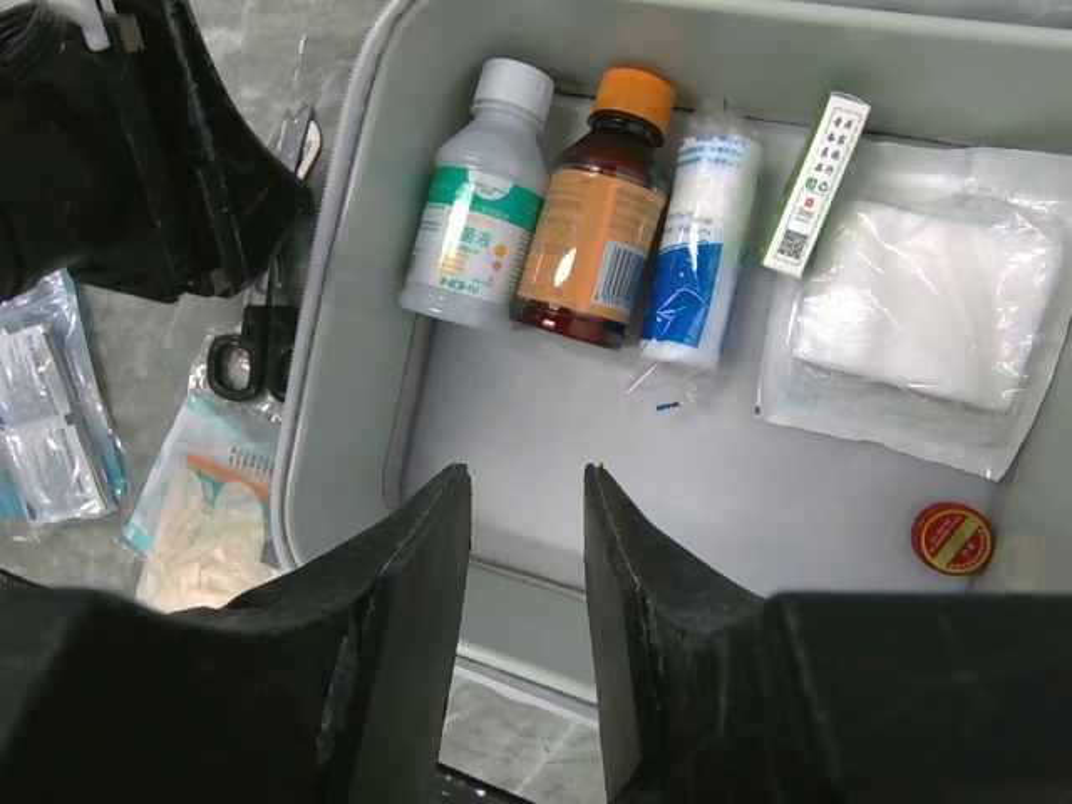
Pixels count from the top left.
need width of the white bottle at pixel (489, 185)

roughly 40 millimeters

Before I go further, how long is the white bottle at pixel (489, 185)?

Looks like 98 millimeters.

